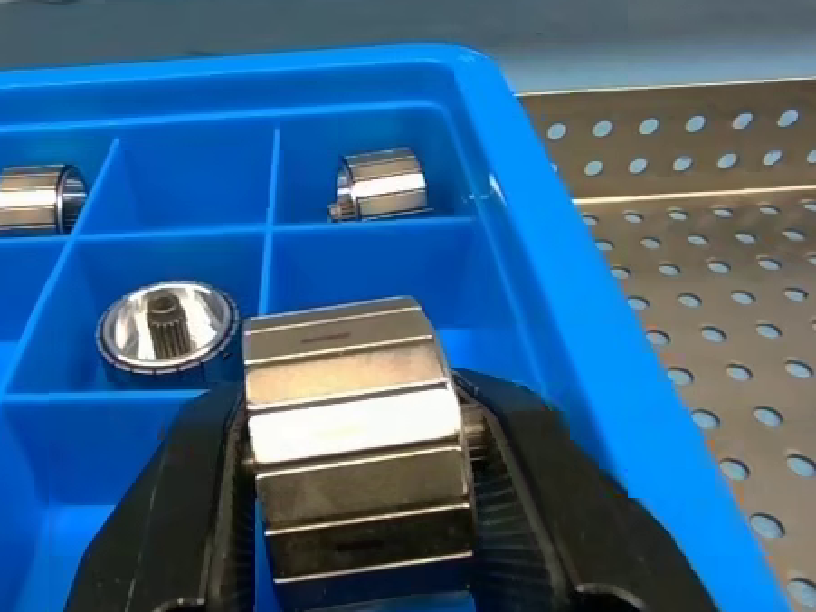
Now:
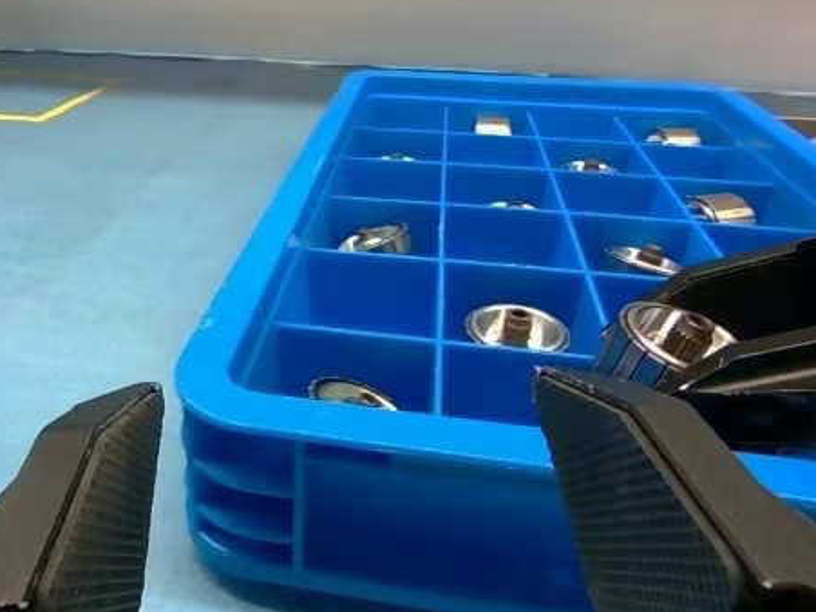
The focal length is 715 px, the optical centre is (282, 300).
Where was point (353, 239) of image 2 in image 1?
out of view
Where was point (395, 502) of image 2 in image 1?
out of view
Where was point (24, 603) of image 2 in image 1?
on the gripper
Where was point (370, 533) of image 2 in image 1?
out of view
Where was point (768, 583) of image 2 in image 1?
on the gripper
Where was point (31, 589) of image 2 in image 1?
on the gripper
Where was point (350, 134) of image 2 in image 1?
out of view
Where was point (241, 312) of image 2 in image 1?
out of view
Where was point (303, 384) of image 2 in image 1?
out of view
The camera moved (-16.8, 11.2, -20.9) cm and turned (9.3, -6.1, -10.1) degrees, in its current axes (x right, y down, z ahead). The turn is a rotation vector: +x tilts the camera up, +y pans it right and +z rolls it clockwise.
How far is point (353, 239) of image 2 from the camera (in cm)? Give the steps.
Match in image 1: out of view, so can't triangulate
Depth ≈ 30.8 cm
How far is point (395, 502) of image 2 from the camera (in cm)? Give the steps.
Match in image 1: out of view, so can't triangulate
Depth ≈ 15.7 cm
